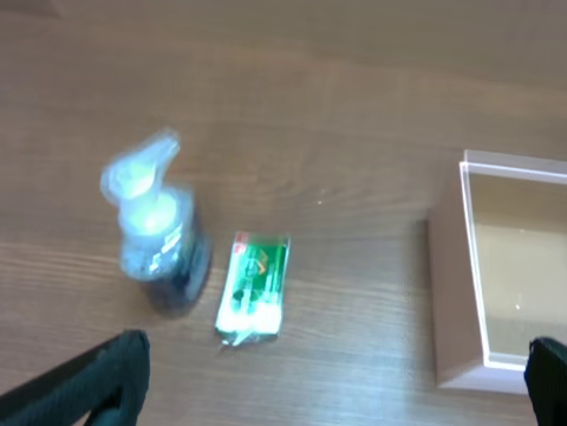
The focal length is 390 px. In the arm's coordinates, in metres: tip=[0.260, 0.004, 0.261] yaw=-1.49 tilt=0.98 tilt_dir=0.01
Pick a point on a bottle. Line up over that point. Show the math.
Bottle: at (165, 250)
Going straight down, the gripper lands at: (303, 410)
Error right in the picture ≈ -0.110 m
Error up in the picture ≈ 0.099 m
Picture right, in the arm's axes = (cos(yaw), sin(yaw)) = (cos(-1.49), sin(-1.49)) = (0.081, -0.997)
Picture up, in the arm's axes = (-sin(yaw), cos(yaw)) = (0.997, 0.081)
Move = error right × picture right + error up × picture up = -0.110 × (0.081, -0.997) + 0.099 × (0.997, 0.081) = (0.090, 0.118) m
New position = tip + move = (0.260, 0.004) + (0.090, 0.118) = (0.350, 0.122) m
Distance to move = √(0.090² + 0.118²) = 0.148 m
Lined up before moving (within 0.02 m)? 0.148 ≥ 0.02, so no
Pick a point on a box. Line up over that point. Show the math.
Box: at (559, 265)
Going straight down, the gripper lands at: (303, 410)
Error right in the picture ≈ 0.282 m
Error up in the picture ≈ 0.152 m
Picture right, in the arm's axes = (cos(yaw), sin(yaw)) = (cos(-1.49), sin(-1.49)) = (0.081, -0.997)
Picture up, in the arm's axes = (-sin(yaw), cos(yaw)) = (0.997, 0.081)
Move = error right × picture right + error up × picture up = 0.282 × (0.081, -0.997) + 0.152 × (0.997, 0.081) = (0.174, -0.269) m
New position = tip + move = (0.260, 0.004) + (0.174, -0.269) = (0.434, -0.265) m
Distance to move = √(0.174² + (-0.269)²) = 0.320 m
Lined up before moving (within 0.02 m)? 0.320 ≥ 0.02, so no
